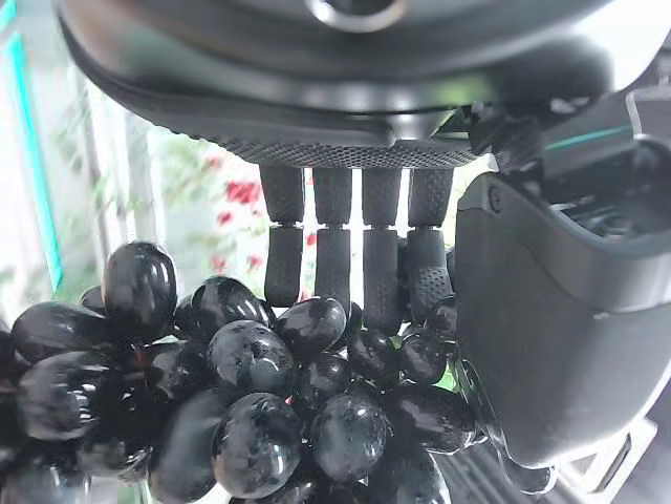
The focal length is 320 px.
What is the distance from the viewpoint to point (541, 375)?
0.06m

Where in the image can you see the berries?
[242, 399]

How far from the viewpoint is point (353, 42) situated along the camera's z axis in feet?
0.15

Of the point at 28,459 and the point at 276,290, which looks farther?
the point at 276,290

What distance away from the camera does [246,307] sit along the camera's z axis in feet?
0.30

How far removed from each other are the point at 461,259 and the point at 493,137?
0.03 metres

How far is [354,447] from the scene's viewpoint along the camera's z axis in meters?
0.07

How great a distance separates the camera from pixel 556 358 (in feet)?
0.19

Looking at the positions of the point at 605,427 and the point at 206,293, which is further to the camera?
the point at 206,293

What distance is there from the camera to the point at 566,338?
55 mm

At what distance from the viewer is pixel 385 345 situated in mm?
99

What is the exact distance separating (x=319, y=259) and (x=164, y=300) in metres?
0.07

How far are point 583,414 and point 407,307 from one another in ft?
0.23

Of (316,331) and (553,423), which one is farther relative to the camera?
(316,331)

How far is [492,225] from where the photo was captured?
63mm

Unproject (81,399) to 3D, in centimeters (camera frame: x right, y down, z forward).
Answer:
(-6.2, 3.1, 7.3)

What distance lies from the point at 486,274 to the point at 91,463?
0.10m

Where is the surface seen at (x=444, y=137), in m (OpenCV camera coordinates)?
(0.020, -0.028, 0.072)
